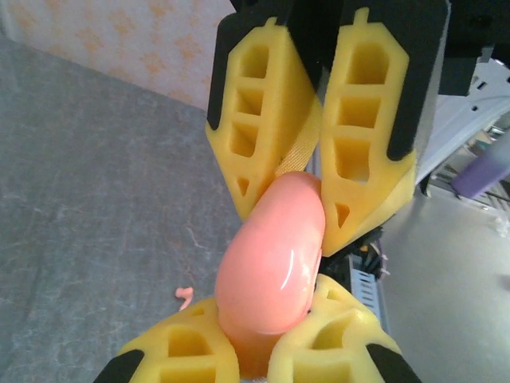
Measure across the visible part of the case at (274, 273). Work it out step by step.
Actual size ≈ 2.2 cm
Opposite edges: (221, 263), (314, 282)
Apparent size = √((314 − 221)² + (282 − 263)²) = 95 px
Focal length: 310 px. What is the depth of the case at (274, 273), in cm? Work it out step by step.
Depth = focal length × actual size ÷ apparent size = 310 × 2.2 ÷ 95 = 7.2 cm
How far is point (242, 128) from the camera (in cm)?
10.5
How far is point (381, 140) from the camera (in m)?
0.08
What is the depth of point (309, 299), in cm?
7.2
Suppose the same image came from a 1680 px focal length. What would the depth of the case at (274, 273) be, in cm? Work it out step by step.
Depth = focal length × actual size ÷ apparent size = 1680 × 2.2 ÷ 95 = 38.9 cm
